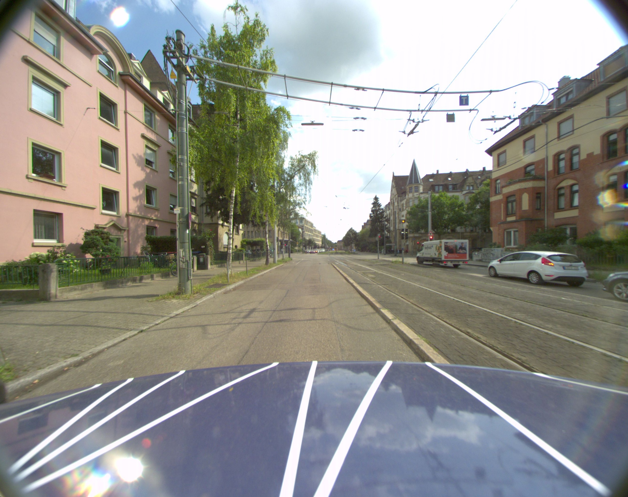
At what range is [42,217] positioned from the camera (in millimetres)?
11336

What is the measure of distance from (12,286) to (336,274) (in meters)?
13.3

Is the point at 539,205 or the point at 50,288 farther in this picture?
the point at 539,205

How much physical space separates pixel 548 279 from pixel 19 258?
23.0 meters

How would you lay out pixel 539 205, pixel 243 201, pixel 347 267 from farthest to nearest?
pixel 539 205, pixel 243 201, pixel 347 267

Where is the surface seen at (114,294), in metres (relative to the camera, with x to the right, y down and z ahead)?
(-7.08, 1.54, 7.78)

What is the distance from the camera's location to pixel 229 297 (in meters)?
8.28

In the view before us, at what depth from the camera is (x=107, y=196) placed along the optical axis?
15.9 metres

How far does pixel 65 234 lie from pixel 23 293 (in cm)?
757

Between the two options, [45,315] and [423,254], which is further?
[423,254]

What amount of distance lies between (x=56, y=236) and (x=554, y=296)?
22.0 meters

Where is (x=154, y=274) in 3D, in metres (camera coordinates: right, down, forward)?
(-8.01, 1.18, 11.02)

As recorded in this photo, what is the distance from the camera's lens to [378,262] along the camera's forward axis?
22842mm

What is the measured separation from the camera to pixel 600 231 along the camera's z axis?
16.7 m

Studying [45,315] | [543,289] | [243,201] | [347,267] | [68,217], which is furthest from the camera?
[243,201]

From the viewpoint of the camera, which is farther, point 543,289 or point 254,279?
point 254,279

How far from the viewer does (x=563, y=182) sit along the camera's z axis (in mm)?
21046

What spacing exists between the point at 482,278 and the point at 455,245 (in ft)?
23.4

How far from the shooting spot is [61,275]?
6.68 metres

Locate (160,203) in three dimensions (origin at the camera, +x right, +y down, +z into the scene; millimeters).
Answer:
(-13399, -4140, 19162)

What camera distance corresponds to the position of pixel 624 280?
20.8ft

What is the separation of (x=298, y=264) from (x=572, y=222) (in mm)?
25897

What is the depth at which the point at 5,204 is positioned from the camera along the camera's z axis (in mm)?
9648
